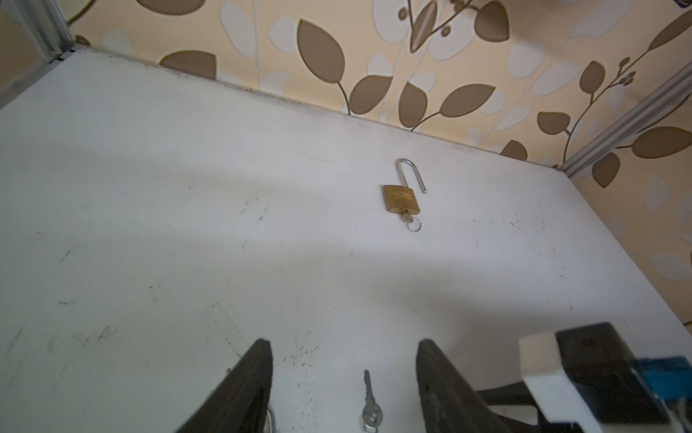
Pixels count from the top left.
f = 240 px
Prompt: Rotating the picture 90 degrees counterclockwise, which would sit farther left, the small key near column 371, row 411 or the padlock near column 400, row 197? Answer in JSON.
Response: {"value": "the padlock"}

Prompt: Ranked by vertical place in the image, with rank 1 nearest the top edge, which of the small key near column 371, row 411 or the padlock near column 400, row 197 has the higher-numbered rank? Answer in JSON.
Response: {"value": "the small key"}

